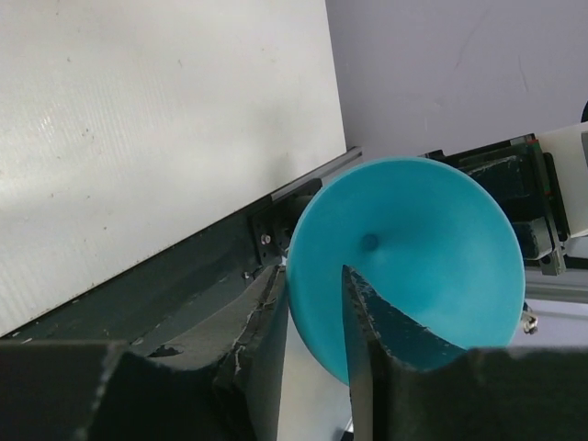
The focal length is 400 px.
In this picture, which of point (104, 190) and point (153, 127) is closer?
point (104, 190)

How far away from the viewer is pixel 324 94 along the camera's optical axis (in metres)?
0.691

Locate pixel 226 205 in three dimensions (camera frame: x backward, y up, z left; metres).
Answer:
(-0.474, 0.018, 0.078)

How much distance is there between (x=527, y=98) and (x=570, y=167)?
535mm

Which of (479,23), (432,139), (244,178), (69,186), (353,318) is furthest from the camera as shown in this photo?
(432,139)

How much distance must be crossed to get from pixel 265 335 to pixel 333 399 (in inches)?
27.87

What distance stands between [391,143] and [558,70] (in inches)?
11.96

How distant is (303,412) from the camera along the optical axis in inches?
24.82

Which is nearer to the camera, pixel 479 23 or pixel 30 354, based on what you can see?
pixel 30 354

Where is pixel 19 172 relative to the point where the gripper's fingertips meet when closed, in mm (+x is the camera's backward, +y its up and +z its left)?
(-141, 54, 200)

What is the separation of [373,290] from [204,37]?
41.6 centimetres

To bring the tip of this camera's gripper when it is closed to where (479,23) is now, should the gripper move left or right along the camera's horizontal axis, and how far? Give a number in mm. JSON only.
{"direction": "right", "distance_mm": 299}

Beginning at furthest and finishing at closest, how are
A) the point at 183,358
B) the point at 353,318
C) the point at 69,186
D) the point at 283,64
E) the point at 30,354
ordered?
the point at 283,64 > the point at 69,186 > the point at 353,318 > the point at 183,358 > the point at 30,354

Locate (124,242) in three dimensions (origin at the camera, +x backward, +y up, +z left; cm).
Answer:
(-35.9, -1.9, 14.9)

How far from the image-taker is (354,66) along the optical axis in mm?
762

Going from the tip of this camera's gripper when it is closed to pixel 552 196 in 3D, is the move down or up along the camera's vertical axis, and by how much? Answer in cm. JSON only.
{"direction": "up", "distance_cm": 3.4}

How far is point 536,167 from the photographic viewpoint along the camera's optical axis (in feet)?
0.670

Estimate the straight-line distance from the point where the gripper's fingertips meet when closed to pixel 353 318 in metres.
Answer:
0.050

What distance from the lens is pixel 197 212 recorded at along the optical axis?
43.5cm

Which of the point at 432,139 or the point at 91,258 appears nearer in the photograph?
the point at 91,258

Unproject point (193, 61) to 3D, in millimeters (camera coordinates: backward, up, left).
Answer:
(-428, 168, 106)

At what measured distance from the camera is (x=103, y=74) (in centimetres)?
34.2

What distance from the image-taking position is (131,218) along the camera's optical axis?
36.5 cm

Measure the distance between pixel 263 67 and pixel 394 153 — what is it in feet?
1.200

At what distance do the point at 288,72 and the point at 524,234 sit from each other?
18.18 inches

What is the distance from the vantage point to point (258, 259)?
0.525 meters

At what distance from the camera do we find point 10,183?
11.20 inches
